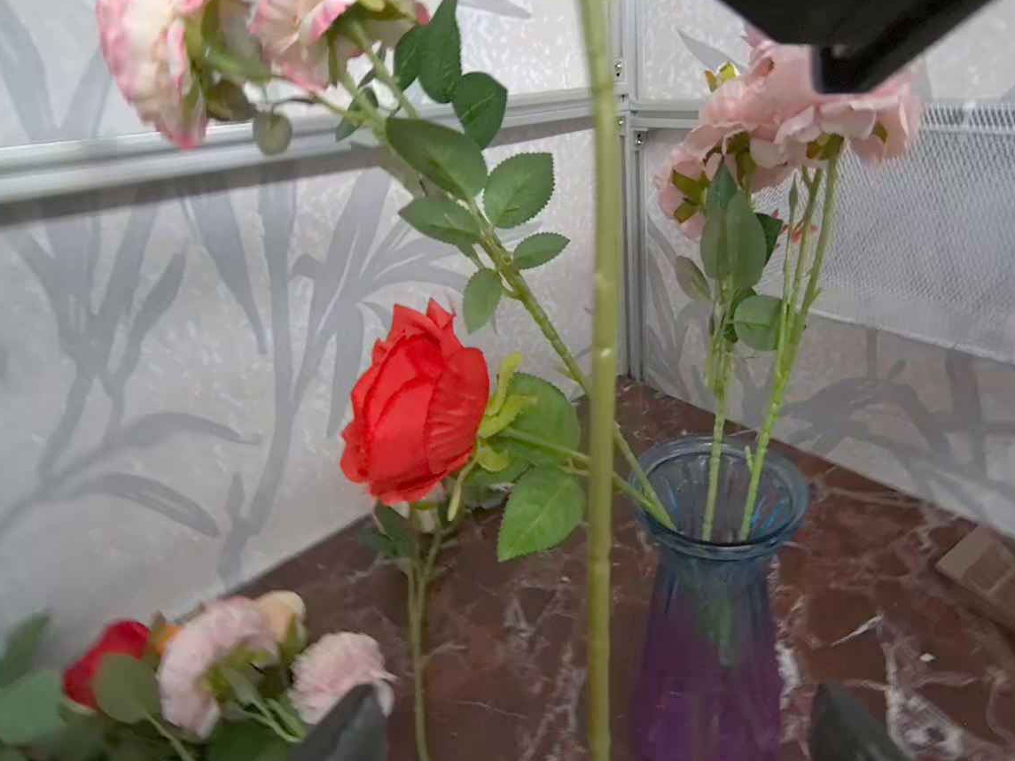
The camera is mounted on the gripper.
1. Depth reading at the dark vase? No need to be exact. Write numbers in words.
thirty-seven centimetres
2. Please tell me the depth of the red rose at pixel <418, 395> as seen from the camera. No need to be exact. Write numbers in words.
twenty-three centimetres
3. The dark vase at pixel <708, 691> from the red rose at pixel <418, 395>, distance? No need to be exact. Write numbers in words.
twenty-six centimetres
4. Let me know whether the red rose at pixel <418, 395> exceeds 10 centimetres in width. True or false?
false
